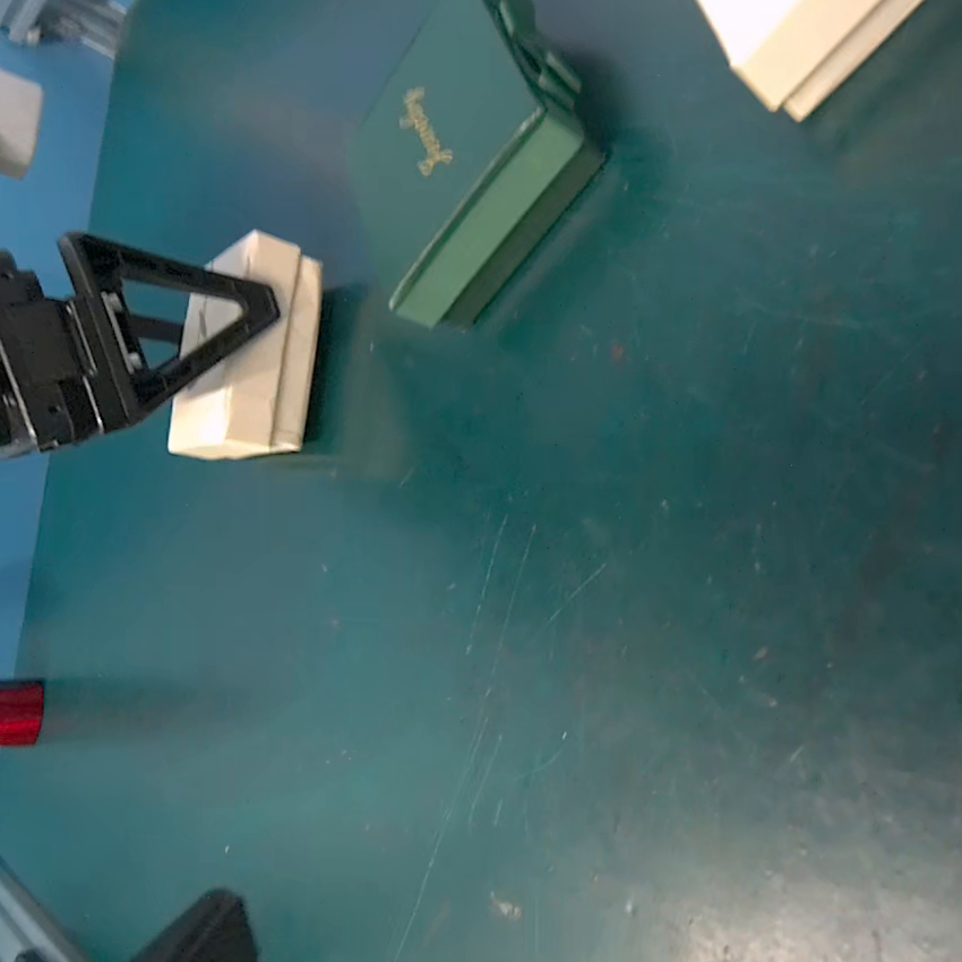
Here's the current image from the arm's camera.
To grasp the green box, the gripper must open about 0.09 m.
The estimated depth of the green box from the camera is 0.24 m.
